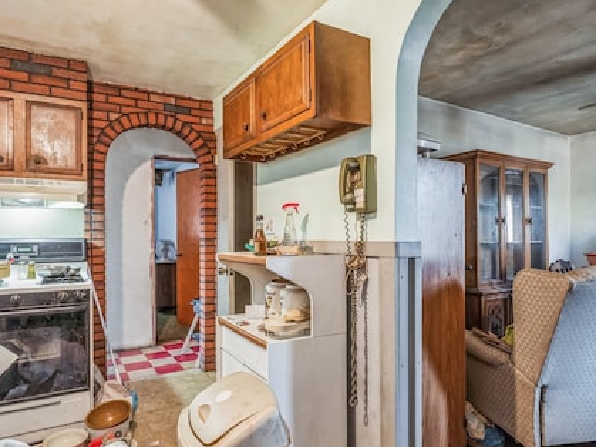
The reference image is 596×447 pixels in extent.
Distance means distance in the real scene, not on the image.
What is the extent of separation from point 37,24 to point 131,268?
243cm

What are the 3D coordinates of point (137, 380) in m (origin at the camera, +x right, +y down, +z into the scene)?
(-1.38, 1.35, 3.20)

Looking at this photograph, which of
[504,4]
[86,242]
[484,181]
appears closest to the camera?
[504,4]

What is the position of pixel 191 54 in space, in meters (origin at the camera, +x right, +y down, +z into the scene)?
(-0.76, -1.17, 2.83)

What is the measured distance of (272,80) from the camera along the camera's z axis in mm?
2075

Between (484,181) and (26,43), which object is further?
(484,181)

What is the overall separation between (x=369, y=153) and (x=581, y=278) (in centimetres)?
106

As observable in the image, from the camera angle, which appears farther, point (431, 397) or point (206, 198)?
point (206, 198)

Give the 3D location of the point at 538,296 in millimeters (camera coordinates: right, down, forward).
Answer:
(1121, 351, 1856)

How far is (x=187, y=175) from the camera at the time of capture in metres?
5.00

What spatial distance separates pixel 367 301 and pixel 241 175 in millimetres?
1902

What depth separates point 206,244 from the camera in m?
3.60

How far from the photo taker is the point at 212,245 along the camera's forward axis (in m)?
3.61

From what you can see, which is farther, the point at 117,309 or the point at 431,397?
the point at 117,309

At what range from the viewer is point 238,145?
247cm

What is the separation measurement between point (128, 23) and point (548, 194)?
448cm

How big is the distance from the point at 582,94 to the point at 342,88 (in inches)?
124

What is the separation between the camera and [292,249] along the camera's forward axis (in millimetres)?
2063

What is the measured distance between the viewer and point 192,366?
141 inches

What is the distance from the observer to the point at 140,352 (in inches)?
158

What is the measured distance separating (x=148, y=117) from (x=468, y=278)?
324 cm

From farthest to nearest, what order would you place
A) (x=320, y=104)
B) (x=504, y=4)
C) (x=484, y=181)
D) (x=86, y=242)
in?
(x=484, y=181), (x=86, y=242), (x=504, y=4), (x=320, y=104)

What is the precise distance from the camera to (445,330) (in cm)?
207
